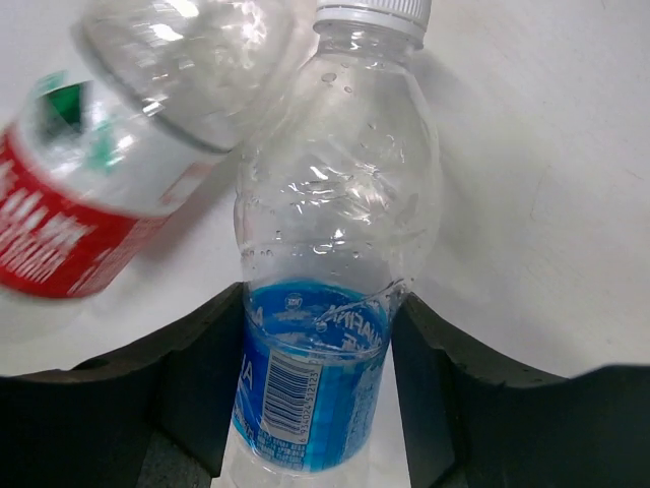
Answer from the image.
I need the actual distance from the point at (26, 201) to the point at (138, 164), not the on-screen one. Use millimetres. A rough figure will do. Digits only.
40

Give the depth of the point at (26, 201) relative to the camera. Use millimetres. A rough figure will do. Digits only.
130

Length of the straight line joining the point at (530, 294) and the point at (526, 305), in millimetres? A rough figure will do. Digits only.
6

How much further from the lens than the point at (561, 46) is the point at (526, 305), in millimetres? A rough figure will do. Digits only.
29

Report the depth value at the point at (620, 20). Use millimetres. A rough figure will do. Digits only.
148

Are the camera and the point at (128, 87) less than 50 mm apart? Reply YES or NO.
NO

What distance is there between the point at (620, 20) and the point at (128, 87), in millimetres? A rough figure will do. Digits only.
176

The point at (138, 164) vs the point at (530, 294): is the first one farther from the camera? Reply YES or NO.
NO

